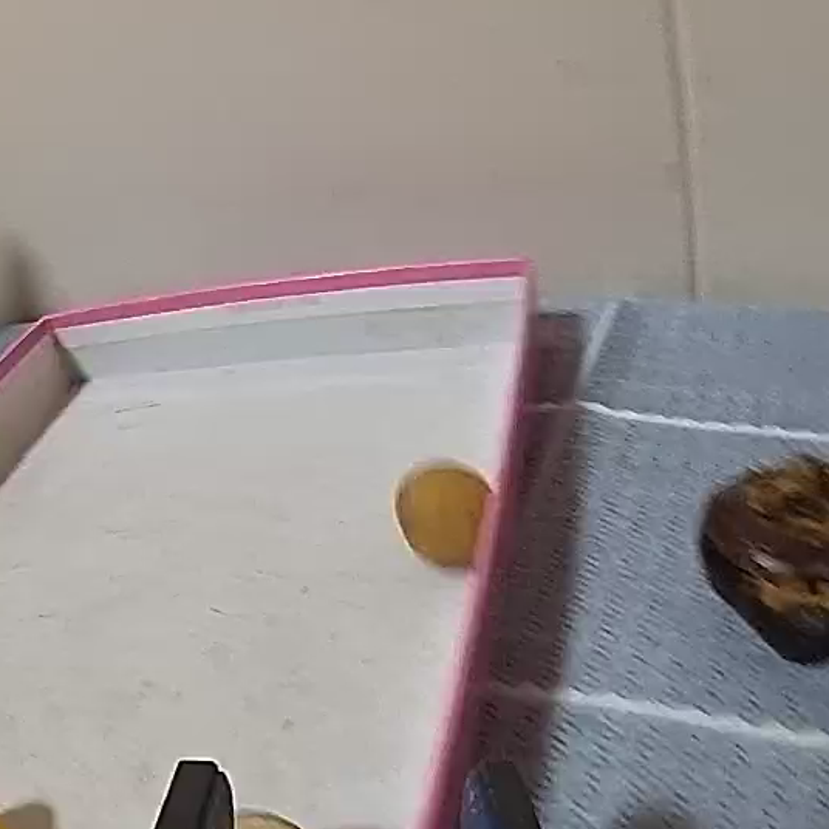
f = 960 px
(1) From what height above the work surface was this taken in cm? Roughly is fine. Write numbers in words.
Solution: fifteen centimetres
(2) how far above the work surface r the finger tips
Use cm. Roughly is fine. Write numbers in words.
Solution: four centimetres
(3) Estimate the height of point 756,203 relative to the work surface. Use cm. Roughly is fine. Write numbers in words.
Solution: three centimetres
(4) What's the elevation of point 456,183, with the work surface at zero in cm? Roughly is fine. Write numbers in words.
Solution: four centimetres
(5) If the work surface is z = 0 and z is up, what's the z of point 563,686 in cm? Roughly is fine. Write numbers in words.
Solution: zero centimetres
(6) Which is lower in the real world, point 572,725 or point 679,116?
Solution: point 572,725
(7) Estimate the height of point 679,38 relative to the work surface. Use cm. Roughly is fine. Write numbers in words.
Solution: nine centimetres
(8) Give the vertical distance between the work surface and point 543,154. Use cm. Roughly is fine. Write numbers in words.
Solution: five centimetres
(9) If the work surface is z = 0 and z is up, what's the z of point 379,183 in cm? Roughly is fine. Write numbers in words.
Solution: four centimetres
